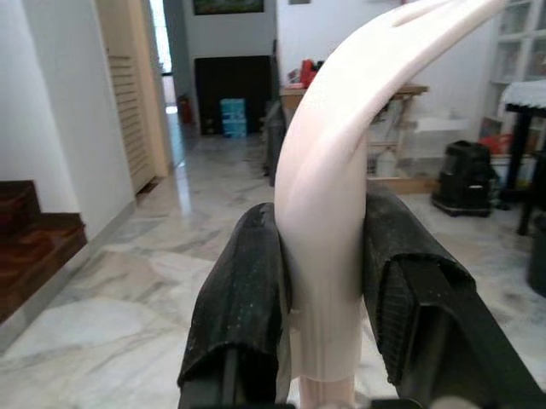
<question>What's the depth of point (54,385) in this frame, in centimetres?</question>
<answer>94</answer>
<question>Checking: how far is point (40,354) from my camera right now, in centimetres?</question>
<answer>103</answer>
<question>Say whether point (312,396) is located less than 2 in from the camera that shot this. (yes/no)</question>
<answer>no</answer>
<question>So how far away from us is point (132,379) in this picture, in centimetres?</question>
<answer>94</answer>
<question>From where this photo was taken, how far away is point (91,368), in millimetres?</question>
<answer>980</answer>
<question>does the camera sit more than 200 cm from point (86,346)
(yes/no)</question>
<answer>no</answer>
